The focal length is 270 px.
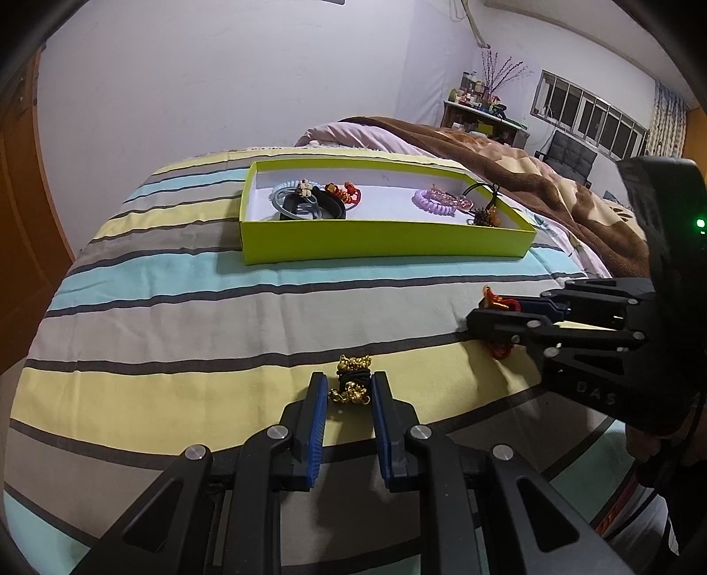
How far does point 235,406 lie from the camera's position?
4.51 inches

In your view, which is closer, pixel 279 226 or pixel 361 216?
pixel 279 226

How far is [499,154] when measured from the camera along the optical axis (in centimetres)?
72.1

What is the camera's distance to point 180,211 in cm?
23.2

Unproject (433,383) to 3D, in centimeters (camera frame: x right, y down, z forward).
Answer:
(4.5, 4.0, 13.8)

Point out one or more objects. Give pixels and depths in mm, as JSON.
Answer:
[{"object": "lime-green tray", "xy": [379, 242], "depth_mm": 195}, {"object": "brown blanket", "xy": [530, 177], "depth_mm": 594}]

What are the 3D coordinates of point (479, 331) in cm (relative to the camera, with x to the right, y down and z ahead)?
(8.2, 1.4, 15.8)

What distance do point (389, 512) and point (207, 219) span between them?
264mm

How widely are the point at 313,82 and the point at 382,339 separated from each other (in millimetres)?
1532

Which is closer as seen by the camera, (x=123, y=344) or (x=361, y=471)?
(x=361, y=471)

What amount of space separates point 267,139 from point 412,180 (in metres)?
1.201

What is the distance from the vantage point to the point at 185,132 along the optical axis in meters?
0.837

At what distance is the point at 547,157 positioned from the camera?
1.656 meters

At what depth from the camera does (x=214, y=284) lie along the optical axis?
166 mm

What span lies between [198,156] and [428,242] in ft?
1.400

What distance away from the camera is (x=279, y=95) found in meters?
1.008

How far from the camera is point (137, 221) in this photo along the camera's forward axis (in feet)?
0.698

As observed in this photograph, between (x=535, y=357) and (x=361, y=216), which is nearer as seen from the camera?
(x=535, y=357)
